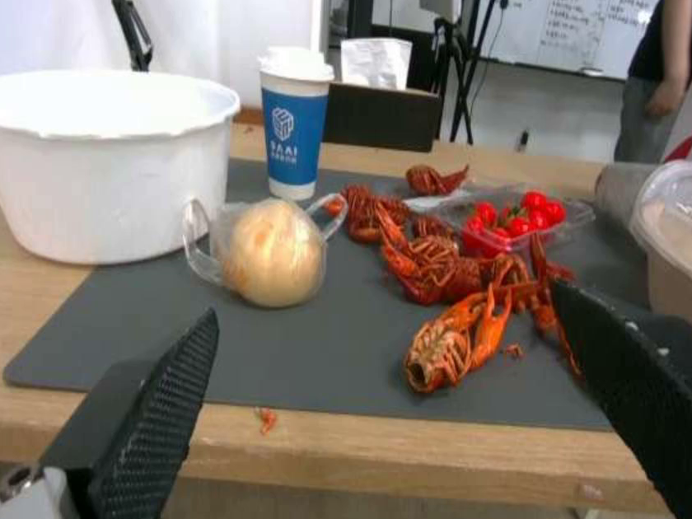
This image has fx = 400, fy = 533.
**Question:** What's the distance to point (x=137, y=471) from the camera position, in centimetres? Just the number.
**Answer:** 7.7

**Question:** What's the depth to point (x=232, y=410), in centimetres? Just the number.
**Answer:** 23.8

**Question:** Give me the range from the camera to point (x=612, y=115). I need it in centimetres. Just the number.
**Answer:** 274.4

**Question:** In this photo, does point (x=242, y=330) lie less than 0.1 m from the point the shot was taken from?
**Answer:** no

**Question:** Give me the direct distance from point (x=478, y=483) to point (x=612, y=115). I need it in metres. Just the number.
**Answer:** 3.158

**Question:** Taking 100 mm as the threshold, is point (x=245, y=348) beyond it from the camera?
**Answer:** yes

